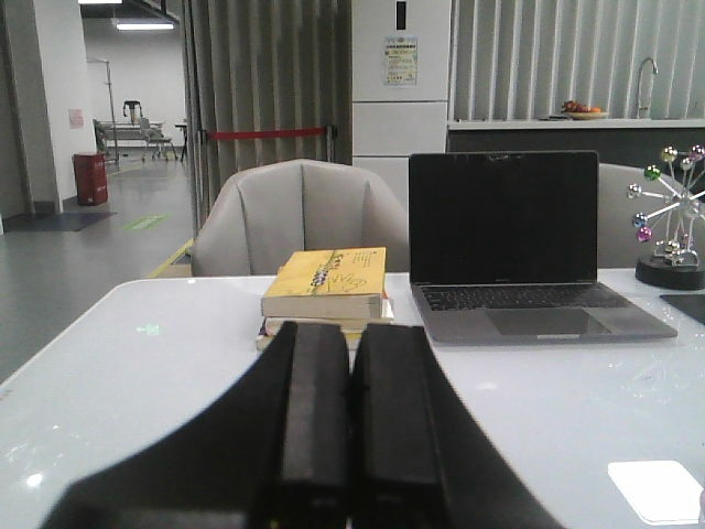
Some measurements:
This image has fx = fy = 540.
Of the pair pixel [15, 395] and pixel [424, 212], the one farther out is pixel [424, 212].
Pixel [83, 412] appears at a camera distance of 520 mm.
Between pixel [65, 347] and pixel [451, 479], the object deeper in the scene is pixel [65, 347].
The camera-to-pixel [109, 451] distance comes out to 462 mm.
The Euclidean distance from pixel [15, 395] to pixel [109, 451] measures 165 mm.
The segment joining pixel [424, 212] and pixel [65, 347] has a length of 522 mm.
